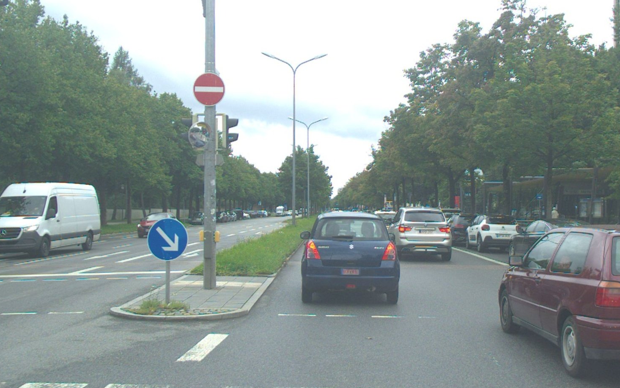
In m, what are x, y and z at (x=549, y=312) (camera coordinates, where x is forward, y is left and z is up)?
(7.11, -2.55, -1.21)

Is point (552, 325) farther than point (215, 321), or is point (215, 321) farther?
point (215, 321)

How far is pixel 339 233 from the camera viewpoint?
11.2 meters

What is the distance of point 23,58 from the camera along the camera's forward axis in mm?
32784

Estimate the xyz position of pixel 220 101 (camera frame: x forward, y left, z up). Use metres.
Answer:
(12.79, 1.64, 1.62)

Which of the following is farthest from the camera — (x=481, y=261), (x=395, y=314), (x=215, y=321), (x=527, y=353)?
(x=481, y=261)

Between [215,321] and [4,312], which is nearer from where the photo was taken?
[215,321]

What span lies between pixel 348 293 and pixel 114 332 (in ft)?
13.6

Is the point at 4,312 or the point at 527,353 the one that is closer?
the point at 527,353

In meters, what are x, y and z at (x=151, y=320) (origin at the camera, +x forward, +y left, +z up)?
(9.61, 2.19, -1.67)

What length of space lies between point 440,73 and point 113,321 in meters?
42.8

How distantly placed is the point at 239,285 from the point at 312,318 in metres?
3.95

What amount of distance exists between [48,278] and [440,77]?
38343 mm

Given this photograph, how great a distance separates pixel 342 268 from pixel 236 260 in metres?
5.79

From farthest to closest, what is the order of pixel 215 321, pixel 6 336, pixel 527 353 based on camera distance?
pixel 215 321
pixel 6 336
pixel 527 353

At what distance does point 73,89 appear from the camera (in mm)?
42776

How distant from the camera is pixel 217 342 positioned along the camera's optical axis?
8015mm

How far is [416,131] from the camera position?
1932 inches

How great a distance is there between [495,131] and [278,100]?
14.6 metres

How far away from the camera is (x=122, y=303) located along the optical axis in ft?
37.7

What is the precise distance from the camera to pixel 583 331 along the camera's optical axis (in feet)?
20.4

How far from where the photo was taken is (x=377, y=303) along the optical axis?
1119cm

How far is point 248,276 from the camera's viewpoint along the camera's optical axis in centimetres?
1518
